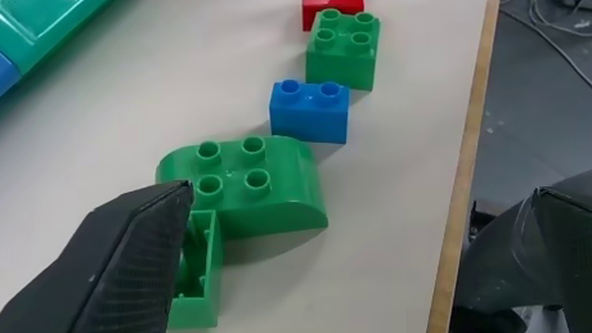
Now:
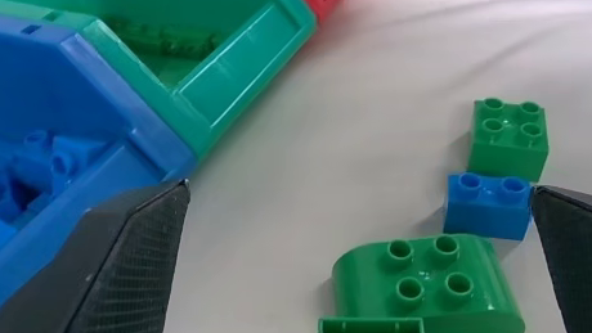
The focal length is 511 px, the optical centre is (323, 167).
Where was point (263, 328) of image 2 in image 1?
hidden
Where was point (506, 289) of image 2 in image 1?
[309, 185]
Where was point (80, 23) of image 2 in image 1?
out of view
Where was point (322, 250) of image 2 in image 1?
[154, 158]
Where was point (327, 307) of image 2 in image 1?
hidden
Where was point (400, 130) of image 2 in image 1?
[250, 45]
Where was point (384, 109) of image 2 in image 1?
[237, 25]
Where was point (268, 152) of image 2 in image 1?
[115, 68]
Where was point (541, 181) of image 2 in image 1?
[374, 91]
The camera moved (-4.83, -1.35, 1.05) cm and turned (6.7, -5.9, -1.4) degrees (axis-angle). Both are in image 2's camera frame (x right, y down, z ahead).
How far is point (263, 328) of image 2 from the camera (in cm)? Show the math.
In image 1: hidden, so can't triangulate
Estimated depth ≈ 18.3 cm
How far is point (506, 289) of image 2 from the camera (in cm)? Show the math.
In image 1: (309, 185)
Lens distortion: small
With the camera's turn undone = (309, 185) rotated by (-6.7, 5.9, 1.4) degrees = (361, 246)
Disparity in x = 361 - 506 = -145 px
Pixels from centre = 361 - 323 = 38 px
Depth = (focal length · move right - pixels from centre · move ahead) / disparity = (511 · (-4.83) - 38 · 1.05) / (-145) = (-2468.13 - 39.9) / (-145) = -2508.03 / (-145) = 17.3 cm
